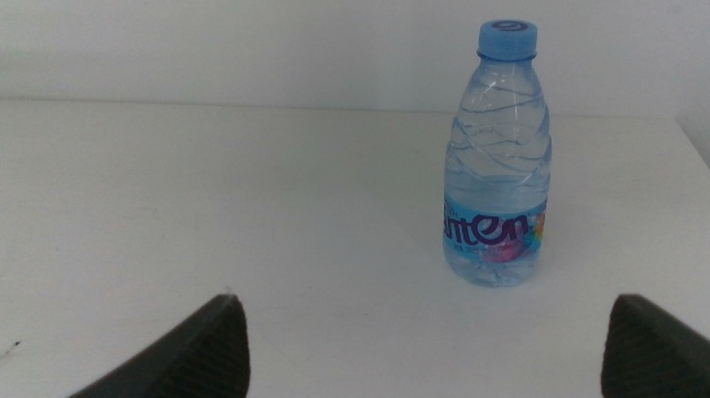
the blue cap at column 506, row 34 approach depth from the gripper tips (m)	0.22
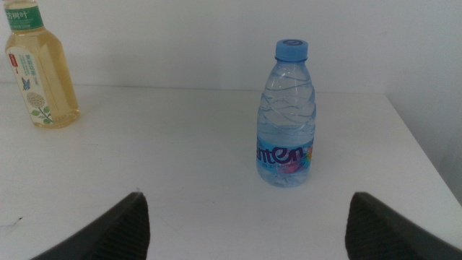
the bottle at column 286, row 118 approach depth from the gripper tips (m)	0.23
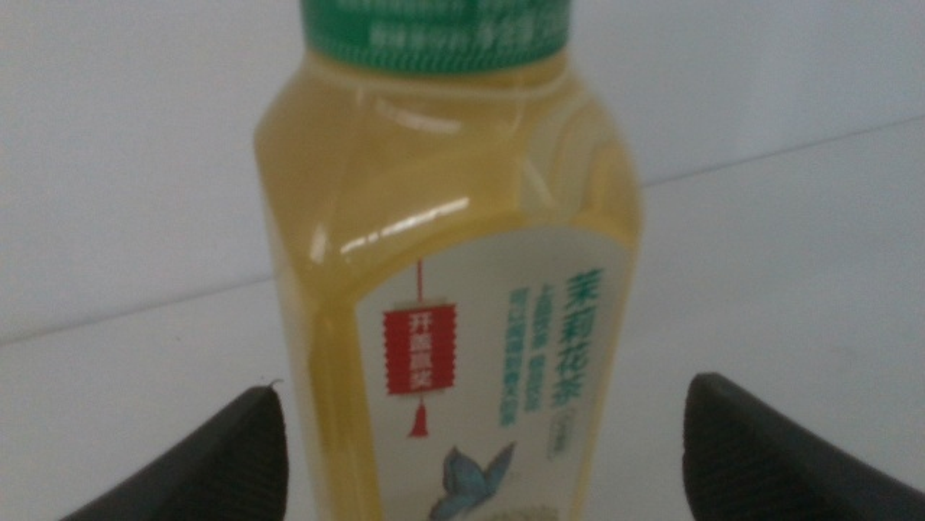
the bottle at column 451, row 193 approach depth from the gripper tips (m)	0.20
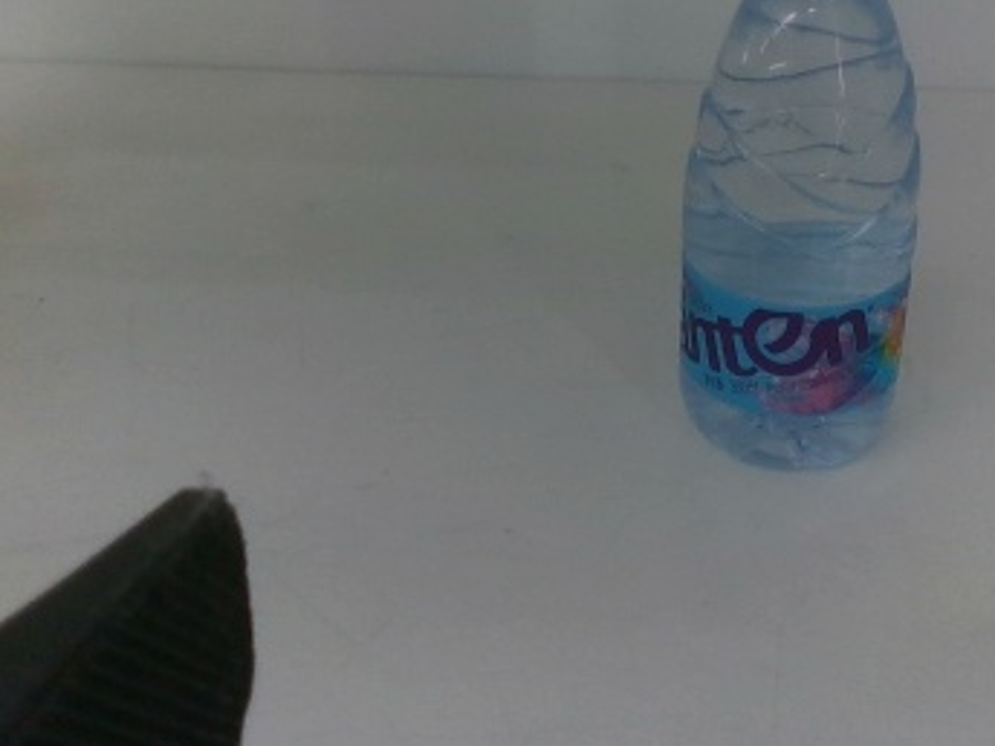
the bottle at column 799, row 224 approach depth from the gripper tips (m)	0.23
